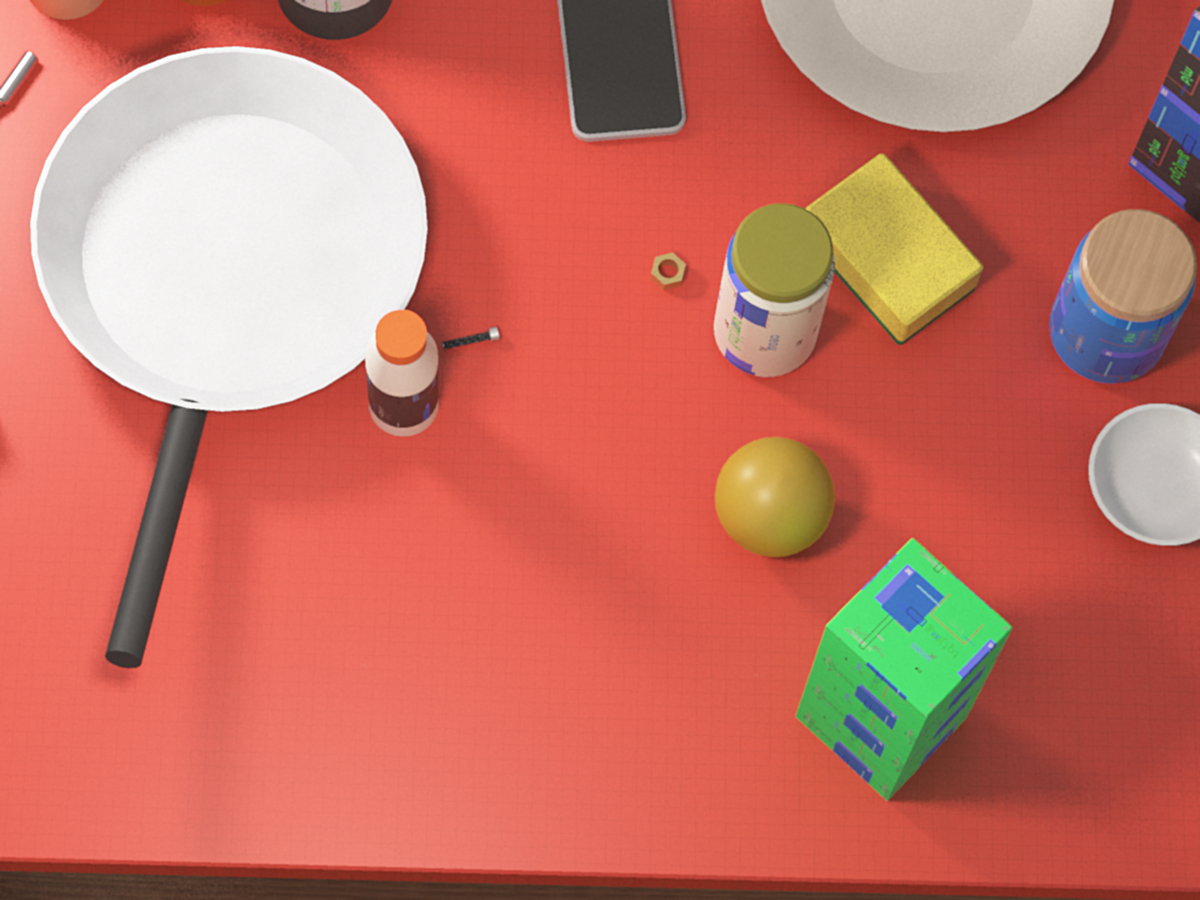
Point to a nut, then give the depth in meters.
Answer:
[672, 262], 2.203 meters

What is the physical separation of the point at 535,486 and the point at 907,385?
23.9cm

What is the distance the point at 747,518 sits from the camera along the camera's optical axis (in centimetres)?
209.4

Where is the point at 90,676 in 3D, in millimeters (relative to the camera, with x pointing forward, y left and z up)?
(2107, 302, -134)

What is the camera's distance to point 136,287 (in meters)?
2.186

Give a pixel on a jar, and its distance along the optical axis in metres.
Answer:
(774, 290), 2.061 metres

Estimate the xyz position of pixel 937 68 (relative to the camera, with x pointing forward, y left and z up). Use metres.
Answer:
(2.257, -0.215, 0.243)

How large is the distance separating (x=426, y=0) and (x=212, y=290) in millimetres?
240

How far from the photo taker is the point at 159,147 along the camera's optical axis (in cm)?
221.8

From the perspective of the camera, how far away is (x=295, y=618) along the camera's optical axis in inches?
83.60

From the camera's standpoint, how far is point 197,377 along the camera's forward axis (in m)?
2.168

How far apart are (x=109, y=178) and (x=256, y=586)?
0.282 meters

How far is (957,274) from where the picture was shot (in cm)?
217.4

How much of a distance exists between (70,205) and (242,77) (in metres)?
0.134

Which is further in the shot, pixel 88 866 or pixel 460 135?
pixel 460 135

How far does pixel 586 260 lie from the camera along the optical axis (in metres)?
2.208

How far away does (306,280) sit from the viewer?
2.192 meters

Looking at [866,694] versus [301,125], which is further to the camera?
[301,125]
